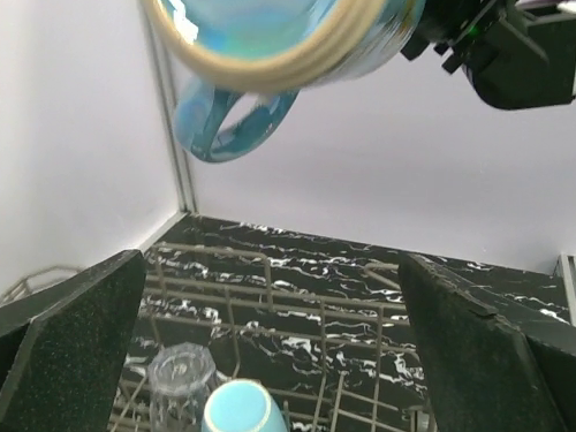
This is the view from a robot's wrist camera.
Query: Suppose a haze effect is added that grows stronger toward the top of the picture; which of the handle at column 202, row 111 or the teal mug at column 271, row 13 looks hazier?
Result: the teal mug
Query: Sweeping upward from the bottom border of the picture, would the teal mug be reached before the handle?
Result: no
